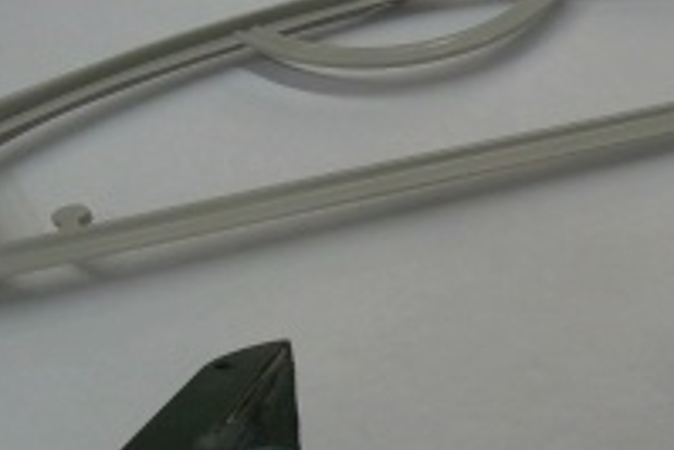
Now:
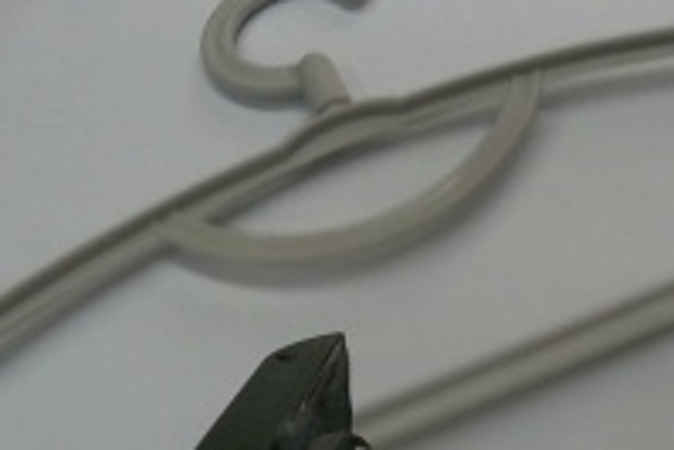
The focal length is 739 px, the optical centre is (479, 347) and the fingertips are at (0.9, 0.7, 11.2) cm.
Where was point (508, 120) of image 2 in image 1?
out of view
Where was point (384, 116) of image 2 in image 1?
out of view
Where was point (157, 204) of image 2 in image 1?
[244, 15]
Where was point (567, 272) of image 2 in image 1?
[577, 104]
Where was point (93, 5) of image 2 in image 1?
out of view
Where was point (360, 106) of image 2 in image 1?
out of view
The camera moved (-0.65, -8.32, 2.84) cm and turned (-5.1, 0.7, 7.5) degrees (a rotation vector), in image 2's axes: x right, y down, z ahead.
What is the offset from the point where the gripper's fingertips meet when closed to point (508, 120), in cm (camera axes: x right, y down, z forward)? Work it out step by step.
Same point in image 1: out of view, so can't triangulate
Depth ≈ 21.8 cm
Right of the camera = (x - centre x) · depth / focal length = (508 - 479) · 21.8 / 739 = 0.9 cm
Down from the camera = (y - centre y) · depth / focal length = (120 - 347) · 21.8 / 739 = -6.7 cm
Offset = (right, down, depth) - fingertips = (0.9, -6.7, 21.8) - (0.9, 0.7, 11.2) = (0.0, -7.4, 10.6) cm
Between the fingers? no
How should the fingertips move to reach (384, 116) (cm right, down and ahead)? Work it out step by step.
Same point in image 1: out of view, so can't triangulate
Depth ≈ 22.3 cm
Right of the camera = (x - centre x) · depth / focal length = (384 - 479) · 22.3 / 739 = -2.9 cm
Down from the camera = (y - centre y) · depth / focal length = (116 - 347) · 22.3 / 739 = -7.0 cm
Offset = (right, down, depth) - fingertips = (-2.9, -7.0, 22.3) - (0.9, 0.7, 11.2) = (-3.8, -7.7, 11.1) cm
Between the fingers? no
